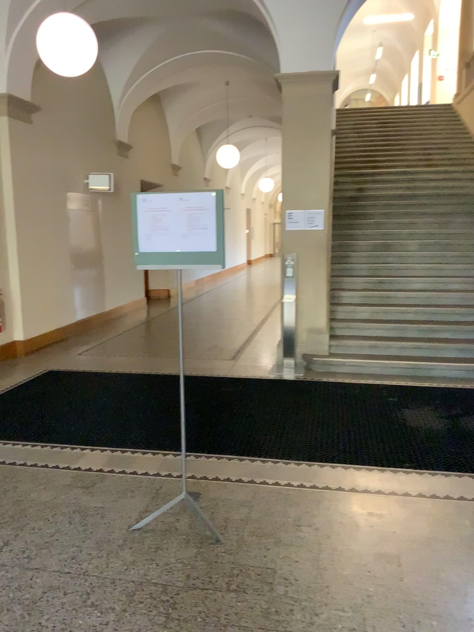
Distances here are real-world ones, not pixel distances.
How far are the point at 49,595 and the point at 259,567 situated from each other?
3.14 ft

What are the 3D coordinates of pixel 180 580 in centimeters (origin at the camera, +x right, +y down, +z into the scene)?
(-26, 125, 243)

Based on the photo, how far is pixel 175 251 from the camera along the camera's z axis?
107 inches

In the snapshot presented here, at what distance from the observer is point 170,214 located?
2.72 meters

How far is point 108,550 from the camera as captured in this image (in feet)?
8.72

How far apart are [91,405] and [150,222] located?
2613mm

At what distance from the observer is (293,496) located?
3.19 meters

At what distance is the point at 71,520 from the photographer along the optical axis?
2.93 metres

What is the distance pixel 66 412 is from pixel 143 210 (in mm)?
2570

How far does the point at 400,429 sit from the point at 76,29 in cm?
418

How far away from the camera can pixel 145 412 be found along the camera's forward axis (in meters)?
4.63

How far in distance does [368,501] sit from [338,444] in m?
0.81

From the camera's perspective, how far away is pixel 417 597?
2.31 meters

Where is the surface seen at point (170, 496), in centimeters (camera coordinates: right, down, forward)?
(-40, 113, 319)

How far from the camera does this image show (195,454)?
3.78 m

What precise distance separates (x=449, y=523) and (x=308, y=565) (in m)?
0.89

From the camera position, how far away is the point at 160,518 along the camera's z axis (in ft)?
9.64

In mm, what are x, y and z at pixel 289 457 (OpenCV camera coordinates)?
(374, 1046, 3732)
